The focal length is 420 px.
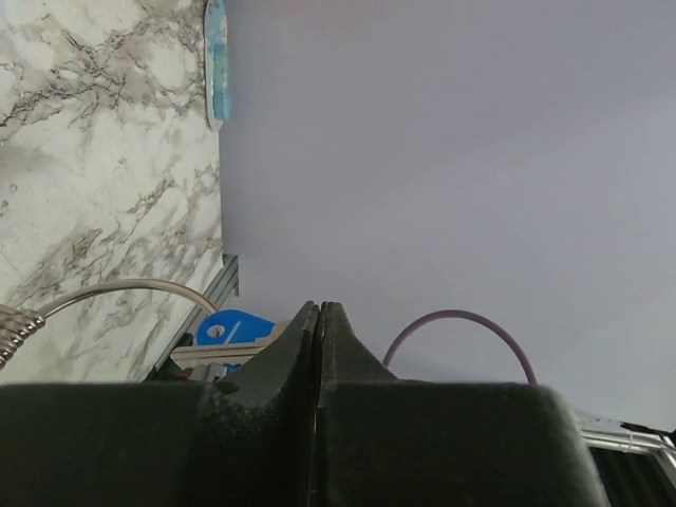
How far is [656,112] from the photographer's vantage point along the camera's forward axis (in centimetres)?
55.7

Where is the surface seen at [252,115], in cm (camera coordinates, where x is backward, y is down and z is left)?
(-63.1, -21.9, 13.6)

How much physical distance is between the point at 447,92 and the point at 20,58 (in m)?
0.491

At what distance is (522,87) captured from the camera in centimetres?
56.6

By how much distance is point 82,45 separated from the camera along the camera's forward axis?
1.001 feet

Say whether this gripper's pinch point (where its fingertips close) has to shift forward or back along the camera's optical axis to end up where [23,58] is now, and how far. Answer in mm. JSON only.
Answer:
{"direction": "forward", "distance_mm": 108}

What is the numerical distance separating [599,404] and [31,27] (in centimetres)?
99.4

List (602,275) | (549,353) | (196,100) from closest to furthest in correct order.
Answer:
(196,100) → (602,275) → (549,353)

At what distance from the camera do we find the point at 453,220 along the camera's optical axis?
66.9 centimetres

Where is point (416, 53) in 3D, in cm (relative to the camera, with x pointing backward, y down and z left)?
(-56.4, -28.2, -10.3)

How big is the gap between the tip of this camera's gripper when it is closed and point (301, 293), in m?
0.634

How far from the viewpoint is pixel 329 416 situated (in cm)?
3.2

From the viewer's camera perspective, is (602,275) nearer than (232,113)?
No

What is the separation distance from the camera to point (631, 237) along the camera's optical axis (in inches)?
25.29

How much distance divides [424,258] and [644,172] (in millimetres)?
344

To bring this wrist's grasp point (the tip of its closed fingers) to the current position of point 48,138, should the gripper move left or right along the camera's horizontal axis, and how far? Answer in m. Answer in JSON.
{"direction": "left", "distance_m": 0.197}

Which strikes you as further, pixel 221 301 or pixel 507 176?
pixel 221 301

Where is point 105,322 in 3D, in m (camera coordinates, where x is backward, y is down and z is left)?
(-0.387, 0.060, 0.223)

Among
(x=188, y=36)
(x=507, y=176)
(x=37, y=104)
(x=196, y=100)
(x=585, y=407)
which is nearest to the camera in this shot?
(x=37, y=104)

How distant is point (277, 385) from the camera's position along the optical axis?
7.5 centimetres

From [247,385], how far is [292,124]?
603mm

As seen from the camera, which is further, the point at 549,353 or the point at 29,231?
the point at 549,353

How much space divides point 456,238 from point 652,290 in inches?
13.35

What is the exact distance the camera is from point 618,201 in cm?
61.9

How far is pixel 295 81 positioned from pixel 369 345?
49.5 centimetres

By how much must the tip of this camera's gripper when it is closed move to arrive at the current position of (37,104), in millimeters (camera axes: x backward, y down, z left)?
(-123, -121, 195)

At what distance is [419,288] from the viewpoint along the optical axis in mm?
738
